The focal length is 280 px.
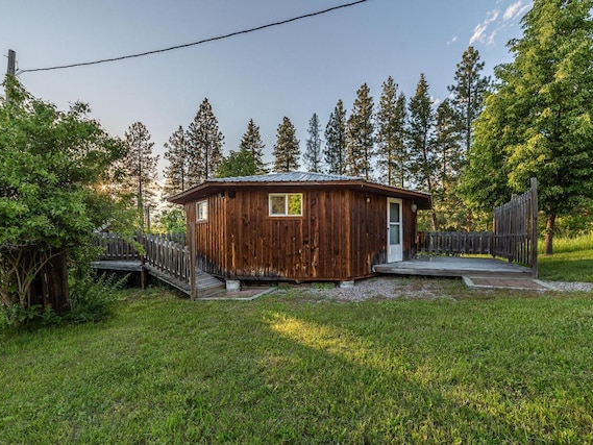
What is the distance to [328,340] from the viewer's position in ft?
10.3

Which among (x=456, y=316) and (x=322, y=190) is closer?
(x=456, y=316)

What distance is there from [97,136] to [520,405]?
5.52 m

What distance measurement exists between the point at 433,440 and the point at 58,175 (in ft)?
16.1

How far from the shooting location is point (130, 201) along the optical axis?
439cm

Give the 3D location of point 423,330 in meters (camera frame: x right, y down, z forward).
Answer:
(1.48, 1.26, 3.27)

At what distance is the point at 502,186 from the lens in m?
10.7

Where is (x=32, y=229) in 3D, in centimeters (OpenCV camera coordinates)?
(-307, 9, 338)

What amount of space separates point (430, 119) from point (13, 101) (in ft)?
69.8

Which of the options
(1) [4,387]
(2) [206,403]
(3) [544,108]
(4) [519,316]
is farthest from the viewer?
(3) [544,108]

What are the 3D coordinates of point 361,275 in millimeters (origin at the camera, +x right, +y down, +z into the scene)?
(1563, 1281, 6812)

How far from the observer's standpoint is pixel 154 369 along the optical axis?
103 inches

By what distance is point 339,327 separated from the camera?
353cm

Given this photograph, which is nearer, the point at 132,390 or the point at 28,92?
the point at 132,390

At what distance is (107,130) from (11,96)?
1107mm

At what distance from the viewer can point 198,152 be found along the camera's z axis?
22876 mm

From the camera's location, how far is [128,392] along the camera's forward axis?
226 centimetres

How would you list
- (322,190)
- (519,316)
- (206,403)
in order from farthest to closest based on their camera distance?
(322,190) → (519,316) → (206,403)

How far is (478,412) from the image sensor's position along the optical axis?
182 centimetres

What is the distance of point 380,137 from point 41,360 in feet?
69.8

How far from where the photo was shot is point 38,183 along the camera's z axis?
359 centimetres

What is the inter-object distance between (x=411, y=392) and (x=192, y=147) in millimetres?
23856

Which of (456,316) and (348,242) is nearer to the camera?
(456,316)
